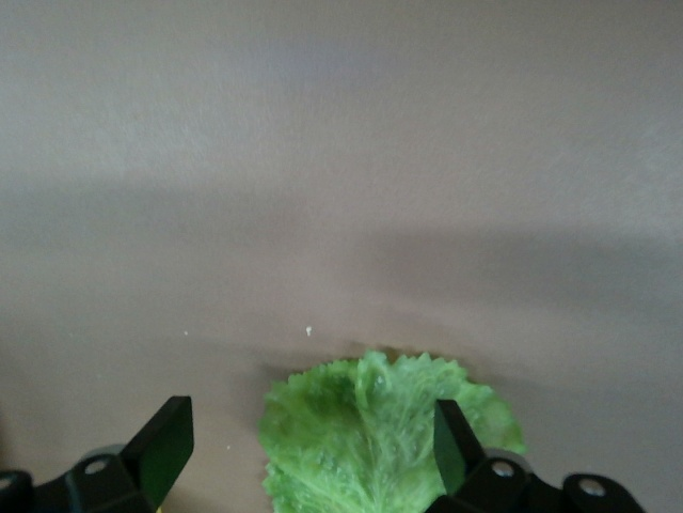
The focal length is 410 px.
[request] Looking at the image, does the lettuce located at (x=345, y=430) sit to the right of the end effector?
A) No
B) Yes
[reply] B) Yes
